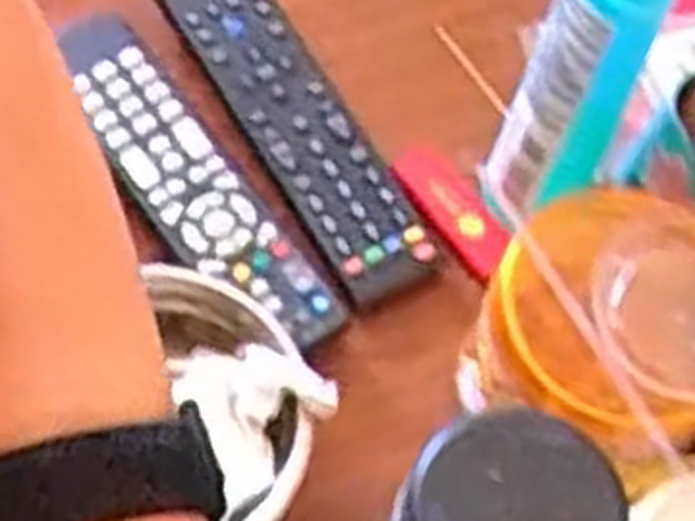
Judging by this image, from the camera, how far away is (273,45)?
2.161 ft

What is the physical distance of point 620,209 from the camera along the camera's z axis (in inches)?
22.89

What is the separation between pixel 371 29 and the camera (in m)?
0.719

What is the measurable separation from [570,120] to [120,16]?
209mm

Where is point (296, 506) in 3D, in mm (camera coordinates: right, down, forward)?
(-22, 102, 612)

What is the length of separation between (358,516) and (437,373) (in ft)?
0.220

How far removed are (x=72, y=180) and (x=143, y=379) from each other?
5.0 cm

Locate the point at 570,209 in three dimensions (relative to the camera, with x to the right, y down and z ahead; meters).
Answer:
(0.086, -0.020, 0.590)

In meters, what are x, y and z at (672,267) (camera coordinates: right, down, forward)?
(0.122, 0.003, 0.572)

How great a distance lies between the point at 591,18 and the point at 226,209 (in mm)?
180

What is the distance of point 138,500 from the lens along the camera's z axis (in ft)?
1.037

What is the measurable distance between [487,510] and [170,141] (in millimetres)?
266

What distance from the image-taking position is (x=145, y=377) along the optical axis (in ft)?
1.078

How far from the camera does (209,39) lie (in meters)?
0.659

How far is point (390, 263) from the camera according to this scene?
2.071 ft

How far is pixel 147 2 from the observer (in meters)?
0.666

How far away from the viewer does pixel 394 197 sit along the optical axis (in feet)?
2.115
